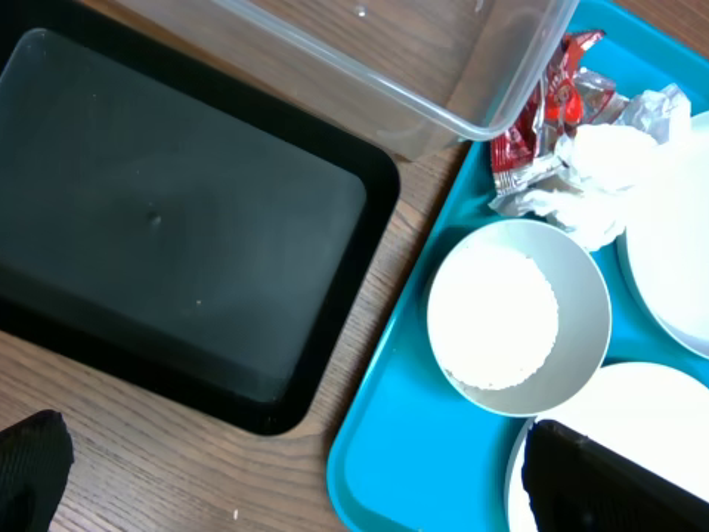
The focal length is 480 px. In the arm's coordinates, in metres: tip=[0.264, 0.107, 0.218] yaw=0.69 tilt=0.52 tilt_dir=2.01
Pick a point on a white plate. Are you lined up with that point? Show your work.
White plate: pixel (696, 243)
Where the gripper would land: (250, 335)
Offset right in the image ≈ 0.334 m
Offset up in the image ≈ 0.067 m
Image right, in the arm's axes = (cos(yaw), sin(yaw)) = (cos(0.69), sin(0.69)) = (0.771, 0.637)
Image up, in the arm's axes = (-sin(yaw), cos(yaw)) = (-0.637, 0.771)
Move = offset right × image right + offset up × image up = 0.334 × (0.771, 0.637) + 0.067 × (-0.637, 0.771) = (0.215, 0.264) m
New position = tip + move = (0.264, 0.107) + (0.215, 0.264) = (0.479, 0.371) m
Length of the move = √(0.215² + 0.264²) = 0.340 m
Lined up (within 0.02 m)? 0.340 ≥ 0.02, so no
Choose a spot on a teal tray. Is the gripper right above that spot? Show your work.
Teal tray: pixel (417, 467)
Where the gripper would land: (250, 335)
Offset right in the image ≈ 0.115 m
Offset up in the image ≈ -0.092 m
Image right, in the arm's axes = (cos(yaw), sin(yaw)) = (cos(0.69), sin(0.69)) = (0.771, 0.637)
Image up, in the arm's axes = (-sin(yaw), cos(yaw)) = (-0.637, 0.771)
Move = offset right × image right + offset up × image up = 0.115 × (0.771, 0.637) + (-0.092) × (-0.637, 0.771) = (0.147, 0.002) m
New position = tip + move = (0.264, 0.107) + (0.147, 0.002) = (0.411, 0.109) m
Length of the move = √(0.147² + 0.002²) = 0.147 m
Lined up (within 0.02 m)? 0.147 ≥ 0.02, so no
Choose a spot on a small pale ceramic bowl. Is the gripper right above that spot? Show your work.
Small pale ceramic bowl: pixel (567, 266)
Where the gripper would land: (250, 335)
Offset right in the image ≈ 0.205 m
Offset up in the image ≈ 0.046 m
Image right, in the arm's axes = (cos(yaw), sin(yaw)) = (cos(0.69), sin(0.69)) = (0.771, 0.637)
Image up, in the arm's axes = (-sin(yaw), cos(yaw)) = (-0.637, 0.771)
Move = offset right × image right + offset up × image up = 0.205 × (0.771, 0.637) + 0.046 × (-0.637, 0.771) = (0.129, 0.166) m
New position = tip + move = (0.264, 0.107) + (0.129, 0.166) = (0.393, 0.273) m
Length of the move = √(0.129² + 0.166²) = 0.210 m
Lined up (within 0.02 m)? 0.210 ≥ 0.02, so no
